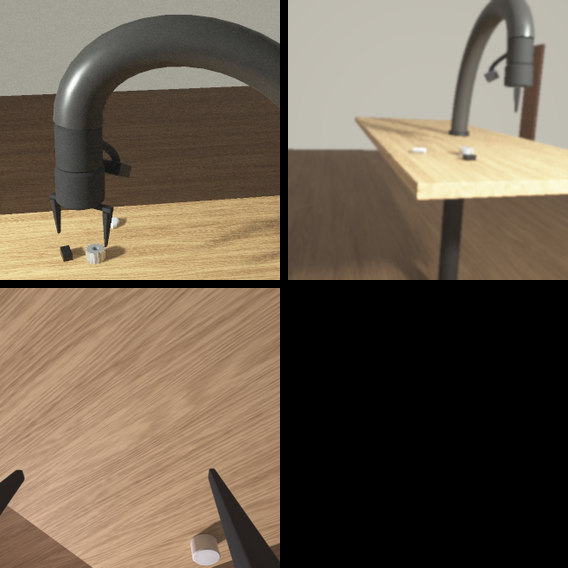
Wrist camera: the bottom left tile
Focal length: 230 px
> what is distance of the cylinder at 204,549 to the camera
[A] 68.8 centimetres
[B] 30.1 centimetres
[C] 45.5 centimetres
B
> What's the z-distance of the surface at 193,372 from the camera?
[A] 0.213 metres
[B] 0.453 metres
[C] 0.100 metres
A
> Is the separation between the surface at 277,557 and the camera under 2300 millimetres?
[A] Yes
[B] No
A
